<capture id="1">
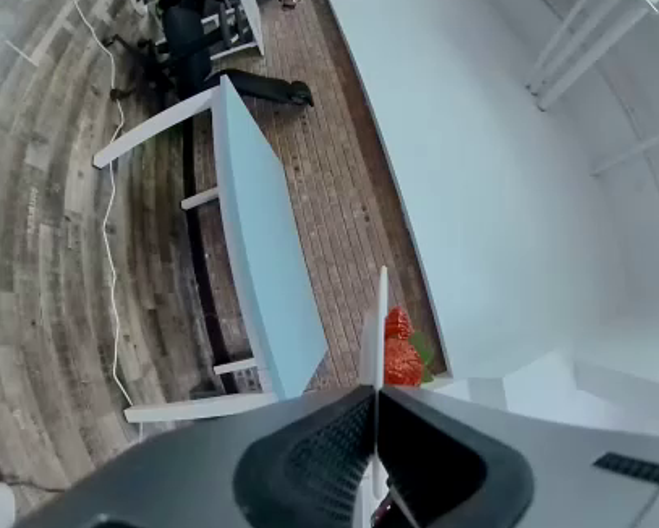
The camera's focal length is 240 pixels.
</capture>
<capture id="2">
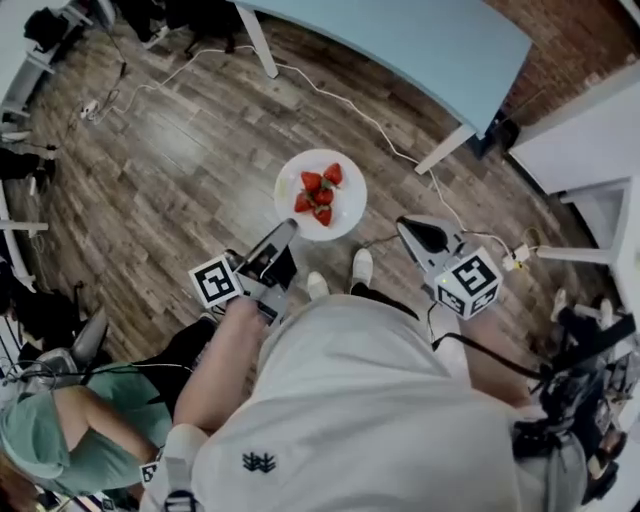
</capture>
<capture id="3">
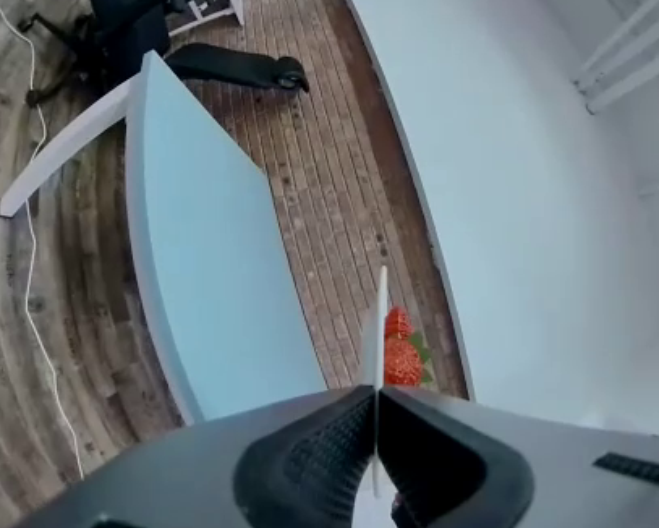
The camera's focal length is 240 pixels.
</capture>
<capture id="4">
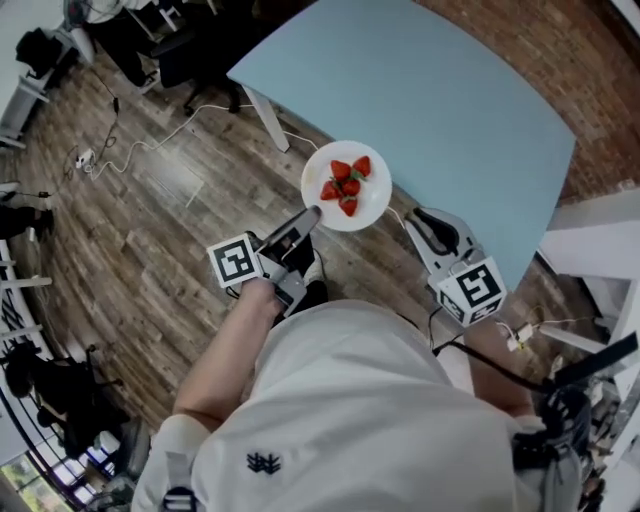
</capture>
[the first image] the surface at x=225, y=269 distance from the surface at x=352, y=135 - 122 centimeters
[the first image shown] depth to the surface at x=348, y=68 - 162 centimeters
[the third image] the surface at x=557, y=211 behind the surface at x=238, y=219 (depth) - 17 centimeters
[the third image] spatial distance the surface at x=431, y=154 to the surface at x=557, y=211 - 73 centimeters
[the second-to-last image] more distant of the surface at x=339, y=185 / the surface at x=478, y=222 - the surface at x=339, y=185
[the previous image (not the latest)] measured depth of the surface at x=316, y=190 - 113 centimeters
